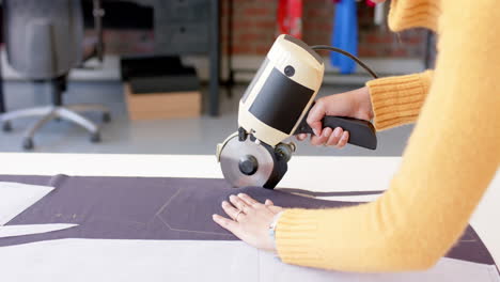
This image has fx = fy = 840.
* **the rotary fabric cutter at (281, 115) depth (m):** 1.27
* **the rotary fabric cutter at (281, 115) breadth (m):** 0.21
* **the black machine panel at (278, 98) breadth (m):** 0.08
